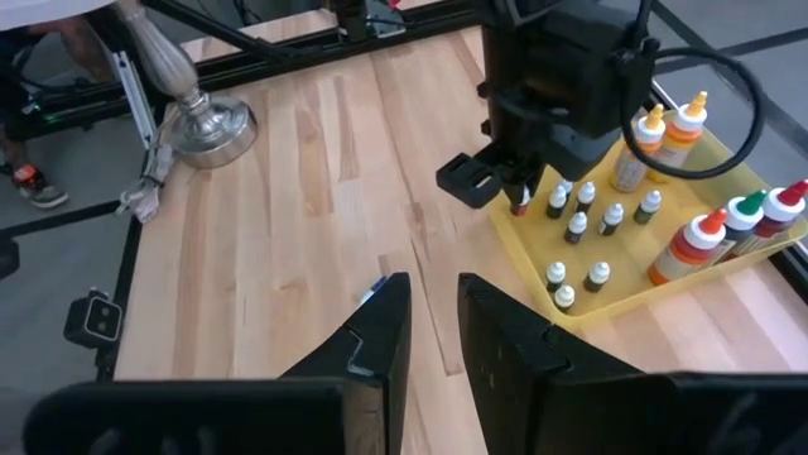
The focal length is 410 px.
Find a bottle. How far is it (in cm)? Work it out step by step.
Position in the image: (688, 252)
Edges: (678, 231), (701, 263)
Size in the image = sqrt((701 - 678)**2 + (263 - 231)**2) = 39 px
Actual size ~ 3.4 cm
Depth = focal length * actual size / size in the image = 410 * 3.4 / 39 = 35.7 cm
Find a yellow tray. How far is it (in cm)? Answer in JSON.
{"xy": [532, 233], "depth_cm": 48.6}
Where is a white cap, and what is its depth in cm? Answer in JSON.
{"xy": [564, 295], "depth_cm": 40.1}
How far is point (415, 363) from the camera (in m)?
0.422
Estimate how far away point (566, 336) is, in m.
0.072
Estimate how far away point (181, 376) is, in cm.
44.8
